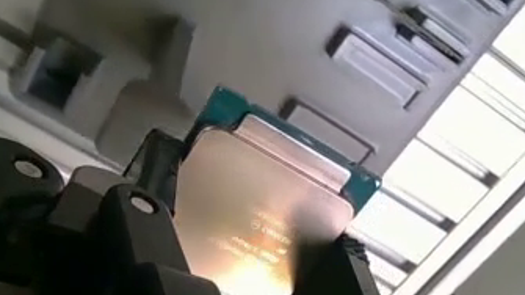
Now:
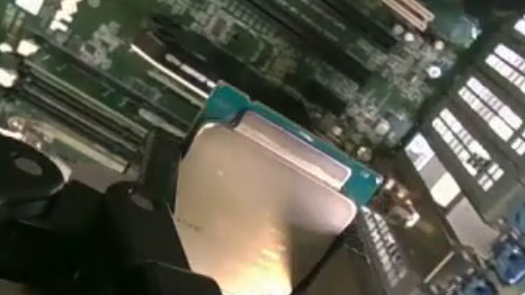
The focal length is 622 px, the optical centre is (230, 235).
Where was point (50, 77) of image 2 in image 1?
out of view
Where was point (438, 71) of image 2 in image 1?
out of view
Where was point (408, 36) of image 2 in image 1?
out of view
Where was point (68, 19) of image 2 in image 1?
out of view
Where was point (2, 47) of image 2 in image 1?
out of view
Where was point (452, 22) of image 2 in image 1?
out of view
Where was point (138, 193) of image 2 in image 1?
on the gripper
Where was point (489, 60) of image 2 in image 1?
out of view
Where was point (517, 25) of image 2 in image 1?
out of view
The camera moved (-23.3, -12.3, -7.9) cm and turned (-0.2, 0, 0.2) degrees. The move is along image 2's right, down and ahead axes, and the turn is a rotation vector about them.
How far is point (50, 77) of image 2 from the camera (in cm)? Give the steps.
In image 1: out of view, so can't triangulate
Depth ≈ 33.4 cm
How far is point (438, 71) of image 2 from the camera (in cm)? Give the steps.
In image 1: out of view, so can't triangulate
Depth ≈ 33.3 cm
